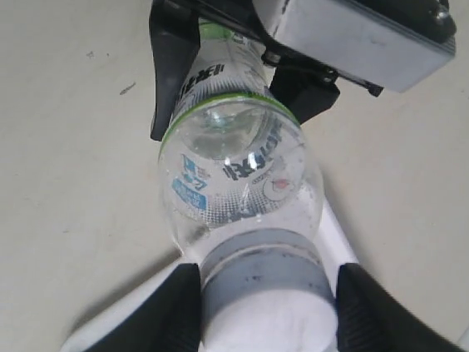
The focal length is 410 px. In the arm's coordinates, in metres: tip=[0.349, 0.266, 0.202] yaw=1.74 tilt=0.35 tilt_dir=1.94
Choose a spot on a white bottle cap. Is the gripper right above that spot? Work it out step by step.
White bottle cap: at (268, 322)
Going straight down, the gripper lands at: (166, 144)
Gap right in the picture ≈ -0.010 m, after correcting for the viewing angle (in raw pixels, the point is right of the landing spot)
Gap up in the picture ≈ 0.008 m, after correcting for the viewing angle (in raw pixels, the point is below the landing spot)
Picture right, in the arm's axes = (cos(yaw), sin(yaw)) = (cos(1.74), sin(1.74)) = (-0.168, 0.986)
Picture up, in the arm's axes = (-sin(yaw), cos(yaw)) = (-0.986, -0.168)
Move = gap right × picture right + gap up × picture up = -0.010 × (-0.168, 0.986) + 0.008 × (-0.986, -0.168) = (-0.006, -0.011) m
New position = tip + move = (0.349, 0.266) + (-0.006, -0.011) = (0.343, 0.255) m
Distance to move = √((-0.006)² + (-0.011)²) = 0.013 m
Lined up (within 0.02 m)? 0.013 < 0.02, so yes
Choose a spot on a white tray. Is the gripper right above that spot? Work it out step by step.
White tray: at (93, 331)
Going straight down, the gripper lands at: (166, 144)
Gap right in the picture ≈ -0.064 m
Gap up in the picture ≈ -0.149 m
Picture right, in the arm's axes = (cos(yaw), sin(yaw)) = (cos(1.74), sin(1.74)) = (-0.168, 0.986)
Picture up, in the arm's axes = (-sin(yaw), cos(yaw)) = (-0.986, -0.168)
Move = gap right × picture right + gap up × picture up = -0.064 × (-0.168, 0.986) + (-0.149) × (-0.986, -0.168) = (0.158, -0.038) m
New position = tip + move = (0.349, 0.266) + (0.158, -0.038) = (0.507, 0.228) m
Distance to move = √(0.158² + (-0.038)²) = 0.163 m
Lined up (within 0.02 m)? 0.163 ≥ 0.02, so no
